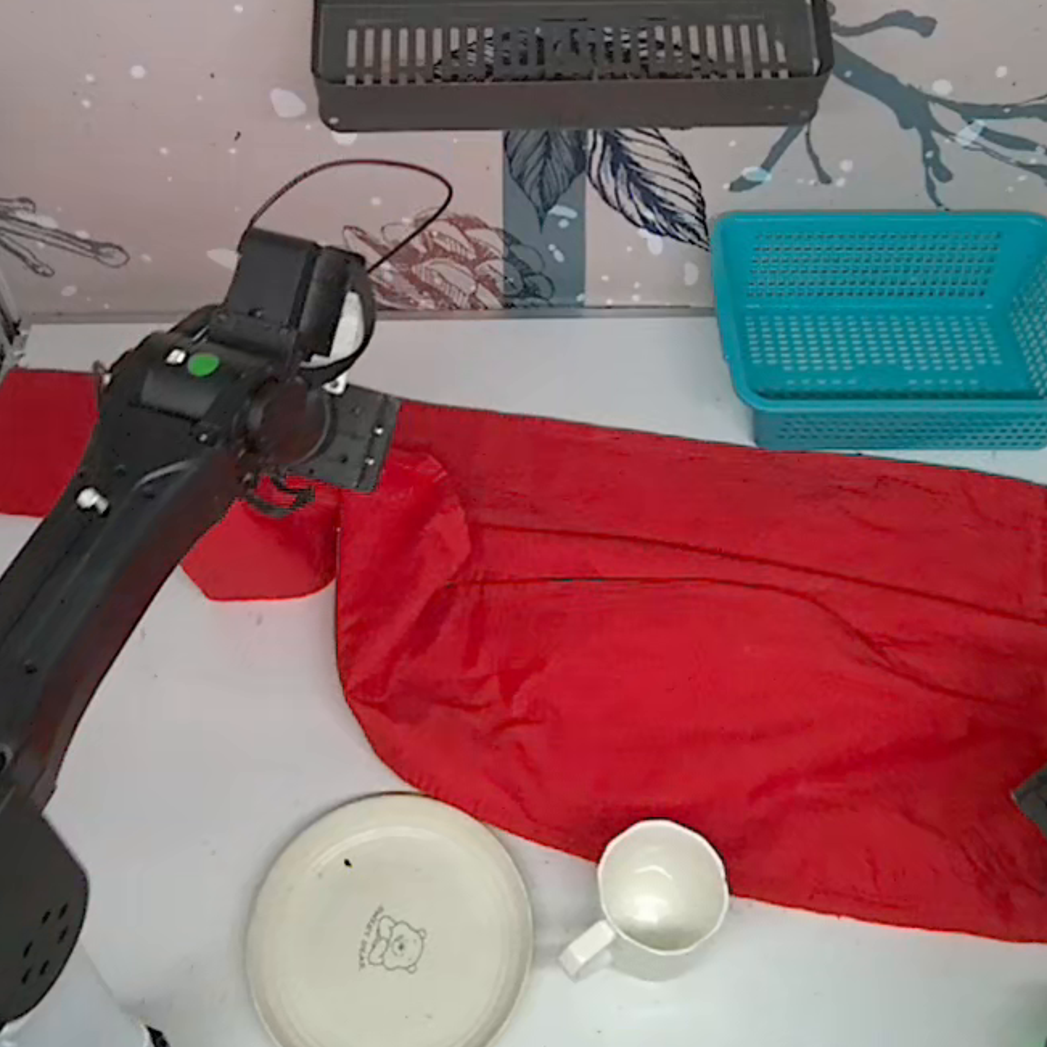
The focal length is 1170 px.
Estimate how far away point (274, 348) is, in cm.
63.6
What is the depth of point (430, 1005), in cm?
81.0
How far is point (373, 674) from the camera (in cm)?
93.0
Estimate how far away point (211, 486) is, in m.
0.56
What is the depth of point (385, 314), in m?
1.29
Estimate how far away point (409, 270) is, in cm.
126.9
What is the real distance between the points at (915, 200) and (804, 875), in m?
0.69
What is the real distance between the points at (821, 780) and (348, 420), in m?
0.46
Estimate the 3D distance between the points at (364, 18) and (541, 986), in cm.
76.0
